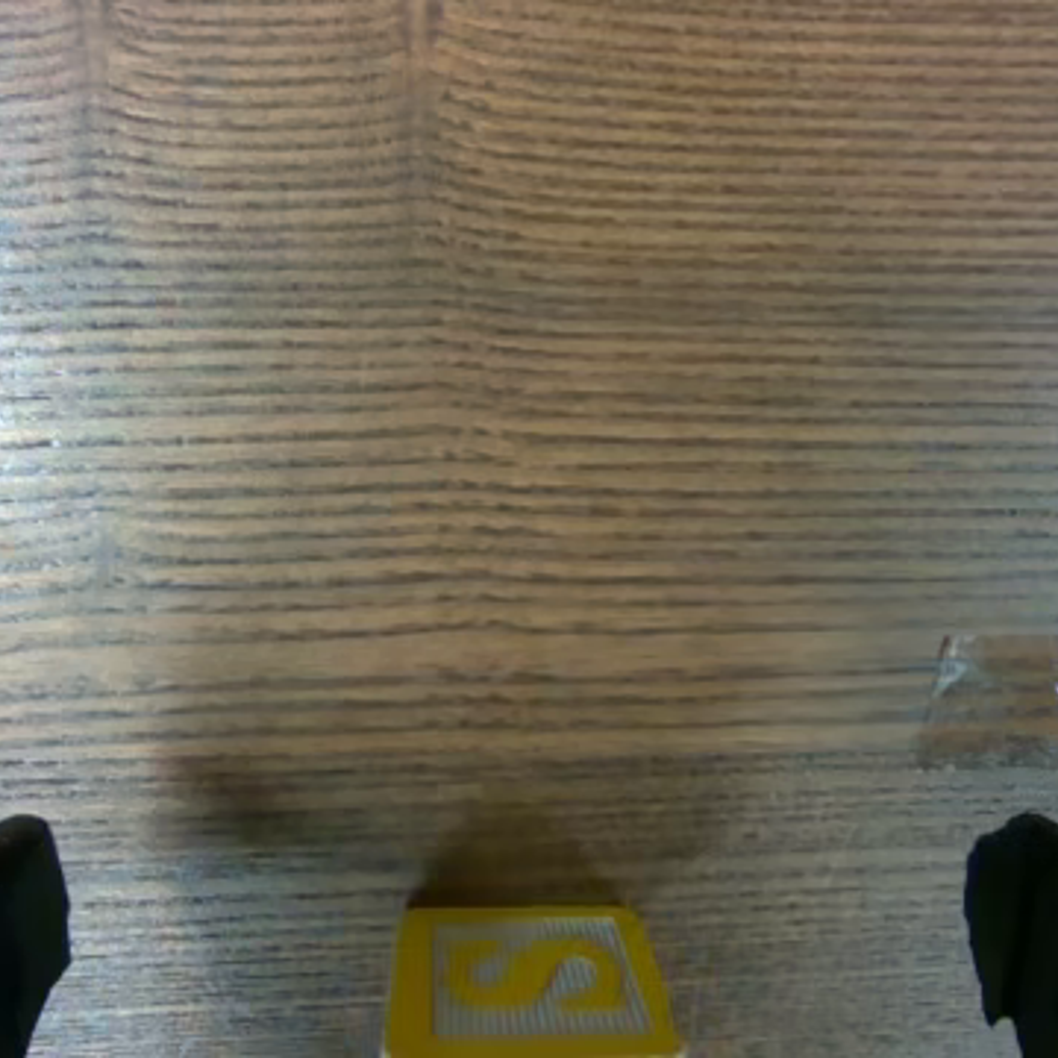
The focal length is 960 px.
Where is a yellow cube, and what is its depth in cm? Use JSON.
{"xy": [530, 985], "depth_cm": 10.2}
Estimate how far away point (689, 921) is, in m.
0.122
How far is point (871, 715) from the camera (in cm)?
12.1
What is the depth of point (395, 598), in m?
0.115
